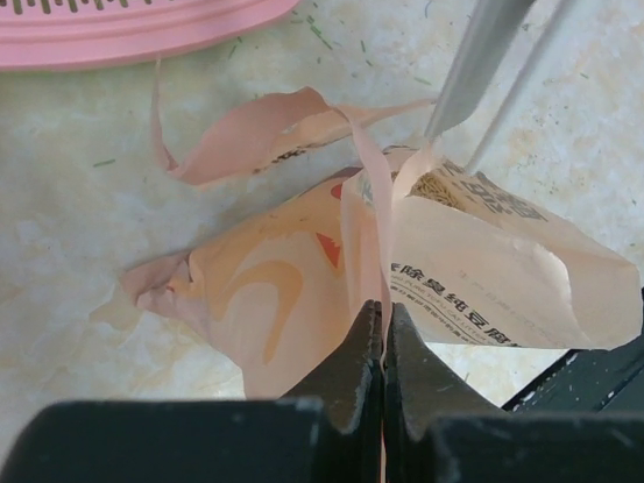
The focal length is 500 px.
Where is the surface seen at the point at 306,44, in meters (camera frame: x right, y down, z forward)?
(-0.012, -0.168, 0.438)

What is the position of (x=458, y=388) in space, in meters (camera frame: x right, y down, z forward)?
(0.023, 0.025, 0.083)

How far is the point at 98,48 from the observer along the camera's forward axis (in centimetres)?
31.2

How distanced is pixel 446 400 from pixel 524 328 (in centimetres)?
12.9

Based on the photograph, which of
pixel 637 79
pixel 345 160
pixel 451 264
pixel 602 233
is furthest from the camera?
pixel 637 79

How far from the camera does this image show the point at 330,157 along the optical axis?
431 millimetres

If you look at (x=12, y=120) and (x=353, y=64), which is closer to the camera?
(x=12, y=120)

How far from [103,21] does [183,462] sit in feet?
1.082

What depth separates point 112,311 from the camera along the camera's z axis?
37.5 centimetres

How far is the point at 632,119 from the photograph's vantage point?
21.05 inches

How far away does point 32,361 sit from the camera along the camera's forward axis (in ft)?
1.176

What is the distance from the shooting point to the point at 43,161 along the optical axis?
1.230 feet

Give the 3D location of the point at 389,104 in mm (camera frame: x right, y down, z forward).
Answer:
(62, -124, 453)

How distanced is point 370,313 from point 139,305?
285 millimetres

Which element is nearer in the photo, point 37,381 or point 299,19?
point 37,381

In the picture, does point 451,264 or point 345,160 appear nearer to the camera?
point 451,264

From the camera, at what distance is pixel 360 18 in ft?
1.493

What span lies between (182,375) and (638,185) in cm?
50.6

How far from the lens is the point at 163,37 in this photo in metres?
0.323

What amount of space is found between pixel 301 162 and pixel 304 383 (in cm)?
34.7

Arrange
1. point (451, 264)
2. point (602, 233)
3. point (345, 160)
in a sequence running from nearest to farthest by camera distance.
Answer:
point (451, 264) < point (345, 160) < point (602, 233)

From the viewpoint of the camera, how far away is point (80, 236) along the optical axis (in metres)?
0.375

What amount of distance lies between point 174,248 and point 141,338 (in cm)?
6.8
